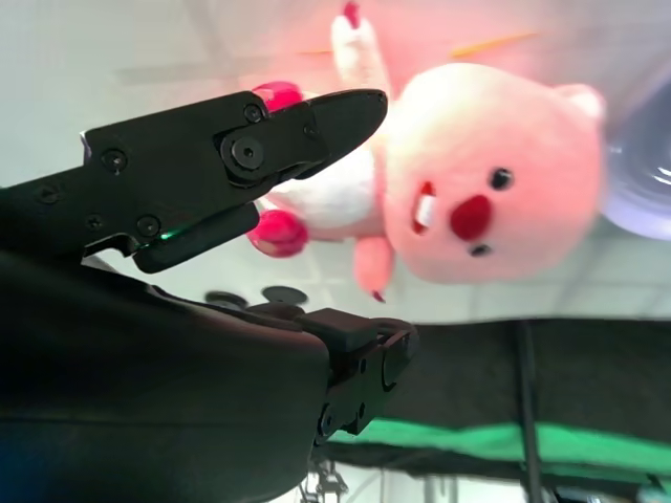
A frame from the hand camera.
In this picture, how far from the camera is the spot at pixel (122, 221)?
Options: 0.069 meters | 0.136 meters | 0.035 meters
0.069 meters
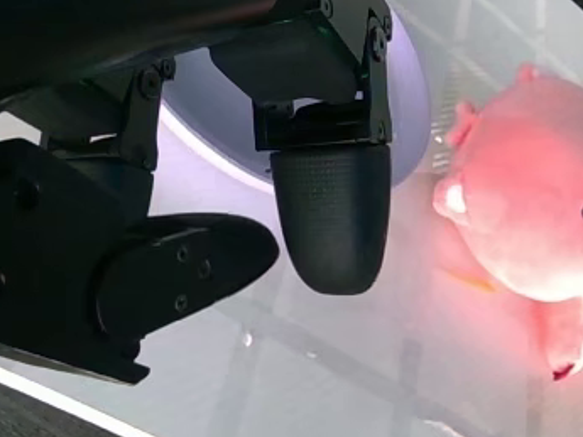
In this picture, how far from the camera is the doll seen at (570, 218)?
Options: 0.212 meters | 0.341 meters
0.341 meters
